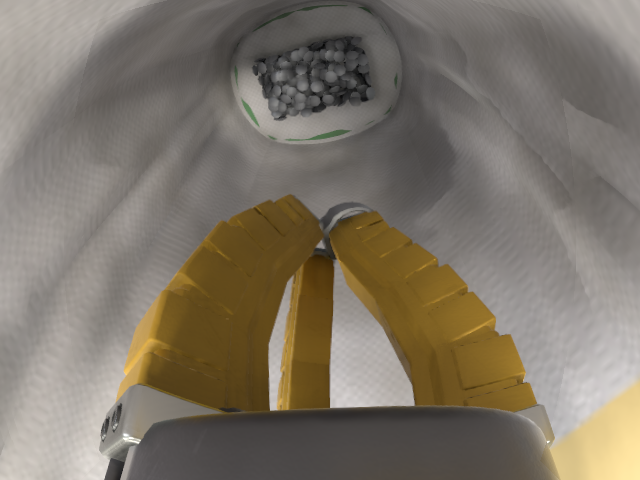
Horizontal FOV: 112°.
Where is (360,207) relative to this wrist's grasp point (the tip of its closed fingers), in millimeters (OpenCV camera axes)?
(15, -14, -8)

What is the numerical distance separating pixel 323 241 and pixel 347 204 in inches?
0.69

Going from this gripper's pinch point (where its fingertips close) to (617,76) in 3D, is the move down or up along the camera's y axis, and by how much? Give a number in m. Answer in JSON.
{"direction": "up", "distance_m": 0.058}

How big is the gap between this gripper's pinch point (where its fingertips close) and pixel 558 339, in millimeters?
156

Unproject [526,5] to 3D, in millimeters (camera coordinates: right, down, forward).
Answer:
(88, -100, 94)

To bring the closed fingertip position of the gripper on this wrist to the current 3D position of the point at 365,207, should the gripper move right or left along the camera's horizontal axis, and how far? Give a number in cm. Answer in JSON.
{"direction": "right", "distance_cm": 1.8}

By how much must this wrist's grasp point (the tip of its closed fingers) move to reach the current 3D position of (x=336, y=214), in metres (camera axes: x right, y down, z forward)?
(0.006, -0.011, -0.010)

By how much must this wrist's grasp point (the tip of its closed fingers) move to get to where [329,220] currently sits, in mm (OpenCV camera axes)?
(3, -8, -9)

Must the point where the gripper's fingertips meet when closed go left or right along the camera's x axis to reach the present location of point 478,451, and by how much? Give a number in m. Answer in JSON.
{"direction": "right", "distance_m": 0.016}

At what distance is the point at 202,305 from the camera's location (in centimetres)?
5.8

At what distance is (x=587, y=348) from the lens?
0.13 meters

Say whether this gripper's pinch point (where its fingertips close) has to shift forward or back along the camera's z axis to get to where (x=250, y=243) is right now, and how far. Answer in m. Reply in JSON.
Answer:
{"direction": "back", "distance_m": 0.054}

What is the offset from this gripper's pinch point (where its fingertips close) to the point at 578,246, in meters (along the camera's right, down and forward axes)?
(0.144, 0.003, 0.007)

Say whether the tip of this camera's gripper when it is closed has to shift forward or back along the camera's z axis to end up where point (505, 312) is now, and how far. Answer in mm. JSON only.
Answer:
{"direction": "forward", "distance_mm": 69}

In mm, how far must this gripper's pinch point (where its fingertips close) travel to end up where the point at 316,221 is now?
14

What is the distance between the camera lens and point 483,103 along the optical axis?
247mm

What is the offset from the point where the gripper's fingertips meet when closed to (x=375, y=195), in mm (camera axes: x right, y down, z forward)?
(77, -63, 311)

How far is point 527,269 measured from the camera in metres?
0.20
